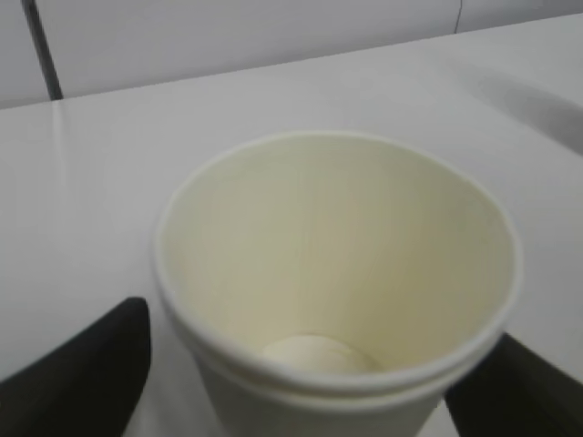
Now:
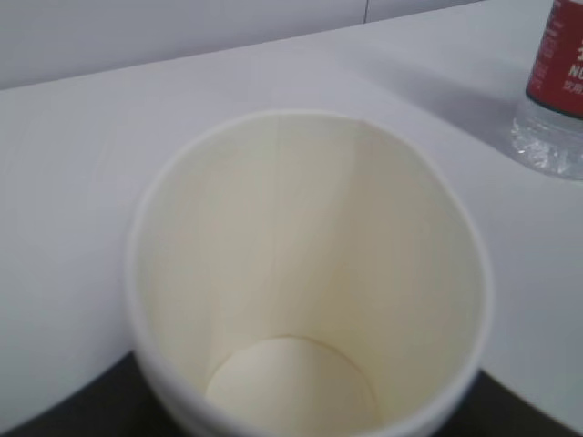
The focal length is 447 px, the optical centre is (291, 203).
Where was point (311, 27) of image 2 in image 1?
[403, 37]
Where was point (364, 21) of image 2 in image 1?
[456, 31]
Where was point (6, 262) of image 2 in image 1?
[140, 244]
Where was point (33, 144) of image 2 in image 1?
[155, 141]
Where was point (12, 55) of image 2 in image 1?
[135, 61]
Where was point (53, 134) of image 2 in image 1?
[171, 133]
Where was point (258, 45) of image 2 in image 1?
[350, 55]
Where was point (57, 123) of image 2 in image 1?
[174, 124]
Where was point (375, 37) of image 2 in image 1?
[468, 48]
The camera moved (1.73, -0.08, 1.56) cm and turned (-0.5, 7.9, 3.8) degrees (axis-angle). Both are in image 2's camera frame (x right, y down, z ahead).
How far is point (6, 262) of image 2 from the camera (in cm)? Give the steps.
Match in image 1: (140, 244)
Lens distortion: small
Corrected for the turn = (140, 244) rotated by (0.5, -7.9, -3.8) degrees = (71, 255)
Disparity in x = 71 − 6 = 65 px
Pixels from centre = 71 − 291 = -220 px
Depth = (focal length × move right − pixels from centre × move ahead) / disparity = (447 × 1.73 − (-220) × 1.56) / 65 = (773.31 − (-343.2)) / 65 = 1116.51 / 65 = 17.2 cm
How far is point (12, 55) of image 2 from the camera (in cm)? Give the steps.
Match in image 1: (135, 61)
Lens distortion: small
Corrected for the turn = (135, 61) rotated by (0.5, -7.9, -3.8) degrees = (51, 61)
Disparity in x = 51 − 12 = 39 px
Pixels from centre = 51 − 291 = -240 px
Depth = (focal length × move right − pixels from centre × move ahead) / disparity = (447 × 1.73 − (-240) × 1.56) / 39 = (773.31 − (-374.4)) / 39 = 1147.71 / 39 = 29.4 cm
